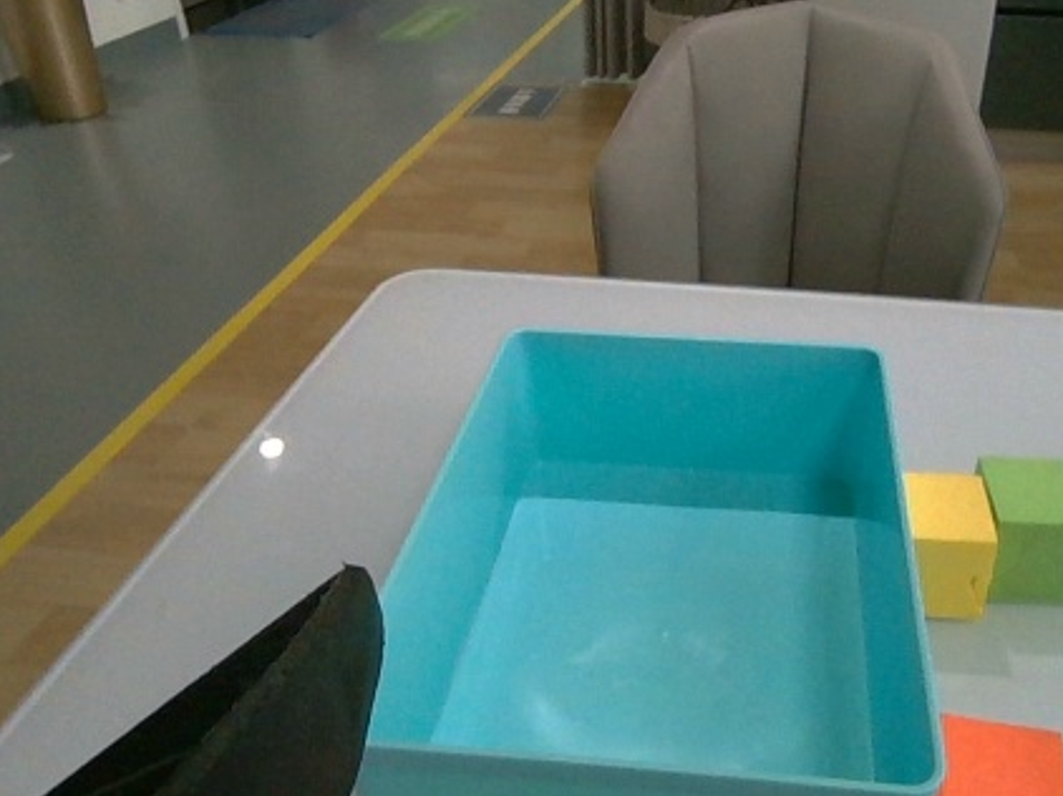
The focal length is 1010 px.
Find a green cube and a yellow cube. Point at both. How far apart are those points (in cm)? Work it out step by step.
Green cube: pixel (1041, 525), depth ≈ 54.4 cm
Yellow cube: pixel (953, 542), depth ≈ 53.7 cm
Offset in the image plane ≈ 5.1 cm
Depth offset = 54.4 - 53.7 = 0.7 cm
Straight-line distance = sqrt(offset in the image plane^2 + depth offset^2) = sqrt(5.1^2 + 0.7^2) = 5.1 cm
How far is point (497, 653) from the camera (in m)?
0.545
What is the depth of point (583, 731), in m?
0.502
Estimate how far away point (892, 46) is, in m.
0.990
